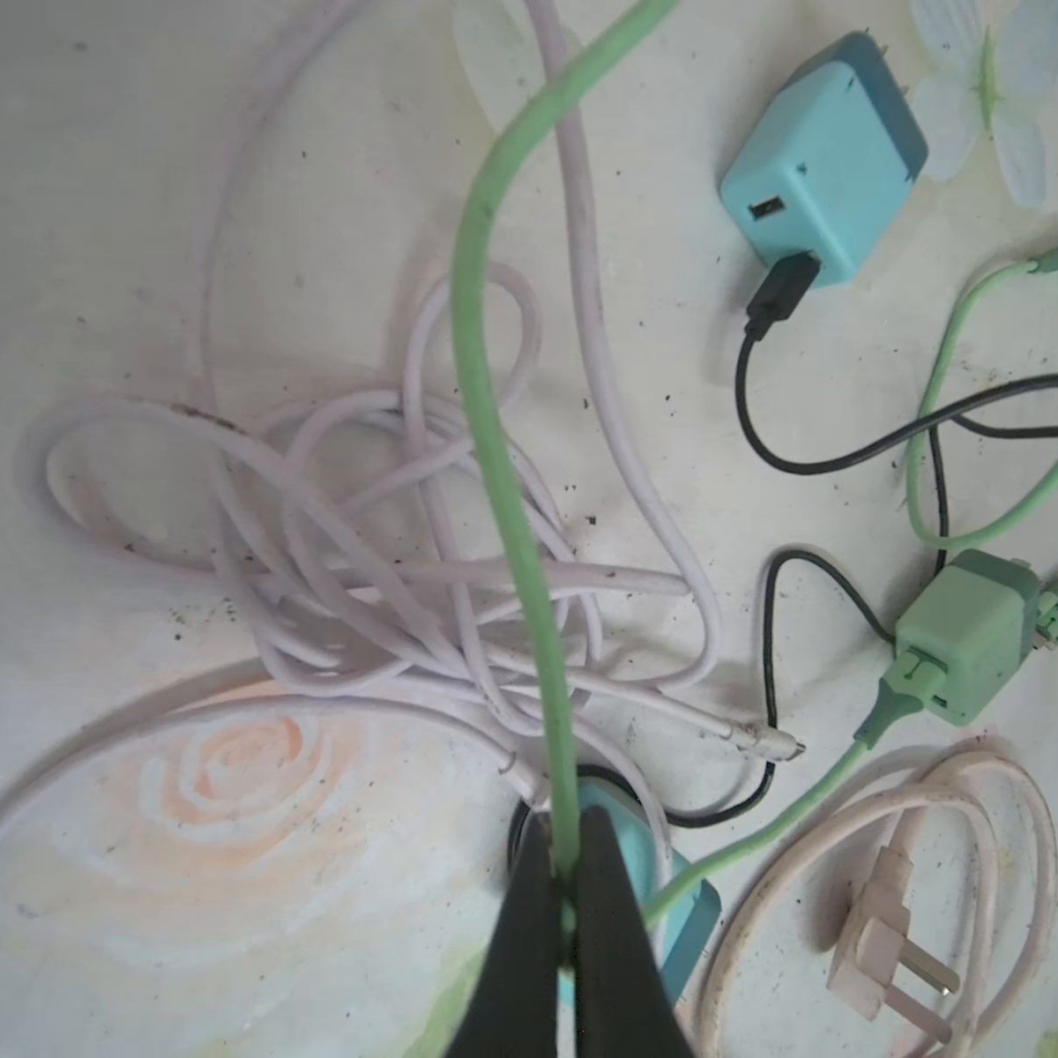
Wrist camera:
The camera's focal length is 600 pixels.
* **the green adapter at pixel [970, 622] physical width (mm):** 47
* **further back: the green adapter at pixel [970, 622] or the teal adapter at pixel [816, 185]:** green adapter
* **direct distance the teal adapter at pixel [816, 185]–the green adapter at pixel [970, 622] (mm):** 140
